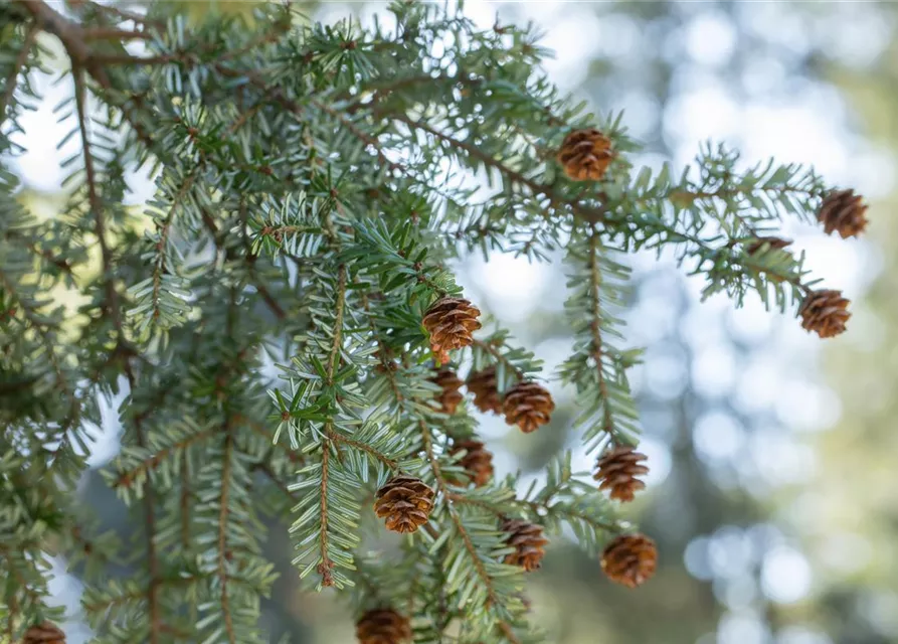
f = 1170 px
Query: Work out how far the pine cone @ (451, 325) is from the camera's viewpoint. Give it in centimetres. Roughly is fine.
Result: 33 cm
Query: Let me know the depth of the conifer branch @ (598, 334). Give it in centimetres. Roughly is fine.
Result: 42 cm
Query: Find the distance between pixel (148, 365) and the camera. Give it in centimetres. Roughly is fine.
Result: 46 cm
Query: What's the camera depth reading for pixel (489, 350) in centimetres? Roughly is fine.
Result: 41 cm
